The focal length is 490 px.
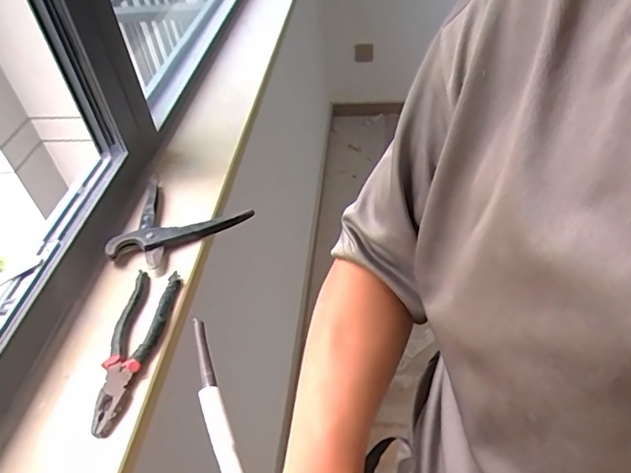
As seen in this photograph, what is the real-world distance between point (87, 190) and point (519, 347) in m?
0.635

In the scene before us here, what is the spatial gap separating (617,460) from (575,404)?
27 mm

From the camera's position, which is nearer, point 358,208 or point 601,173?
point 601,173

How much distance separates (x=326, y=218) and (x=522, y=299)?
1.995 metres

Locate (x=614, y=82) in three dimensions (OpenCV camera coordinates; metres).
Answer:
(0.118, -0.061, 0.192)

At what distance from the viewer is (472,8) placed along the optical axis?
0.258 meters

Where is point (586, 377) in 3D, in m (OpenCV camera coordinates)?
(0.110, 0.057, 0.198)

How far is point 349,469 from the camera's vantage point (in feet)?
1.067

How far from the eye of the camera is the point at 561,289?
7.91 inches

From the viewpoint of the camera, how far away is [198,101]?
91.8 centimetres

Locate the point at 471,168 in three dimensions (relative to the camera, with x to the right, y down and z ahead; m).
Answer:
(0.085, -0.037, 0.266)

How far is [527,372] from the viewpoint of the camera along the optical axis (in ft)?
0.738

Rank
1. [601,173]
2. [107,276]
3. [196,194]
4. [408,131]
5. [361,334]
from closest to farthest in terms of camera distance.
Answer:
[601,173] < [408,131] < [361,334] < [107,276] < [196,194]

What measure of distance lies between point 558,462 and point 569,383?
1.98 inches

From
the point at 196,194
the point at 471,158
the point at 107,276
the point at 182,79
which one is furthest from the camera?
the point at 182,79

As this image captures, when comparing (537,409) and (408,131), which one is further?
(408,131)

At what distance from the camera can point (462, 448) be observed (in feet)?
1.006

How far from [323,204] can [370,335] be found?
1.798 m

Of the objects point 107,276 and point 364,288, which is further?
point 107,276

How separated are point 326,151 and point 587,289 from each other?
206.5cm

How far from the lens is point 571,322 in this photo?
7.83 inches

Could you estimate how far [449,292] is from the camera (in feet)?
0.936

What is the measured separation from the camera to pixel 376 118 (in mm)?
2587
